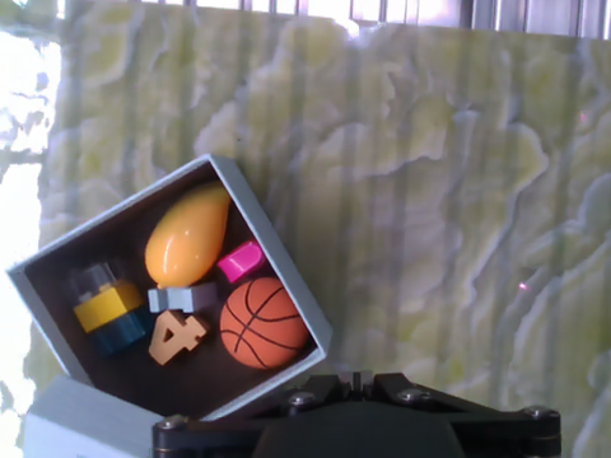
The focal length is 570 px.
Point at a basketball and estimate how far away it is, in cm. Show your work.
Pixel: (264, 331)
Opposite edges: (239, 288), (281, 364)
Size in the image = √((281 - 239)² + (364 - 288)²) = 87 px
Actual size ≈ 5.6 cm
Depth = focal length × actual size / size in the image = 570 × 5.6 / 87 = 36.7 cm
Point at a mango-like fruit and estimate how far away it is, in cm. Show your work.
Pixel: (183, 246)
Opposite edges: (166, 214), (216, 259)
Size in the image = √((216 - 166)² + (259 - 214)²) = 67 px
Actual size ≈ 4.5 cm
Depth = focal length × actual size / size in the image = 570 × 4.5 / 67 = 38.3 cm
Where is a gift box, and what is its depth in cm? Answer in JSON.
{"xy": [201, 386], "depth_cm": 42.3}
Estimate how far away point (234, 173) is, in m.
0.383
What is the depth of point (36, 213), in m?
0.415
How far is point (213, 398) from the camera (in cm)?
42.3
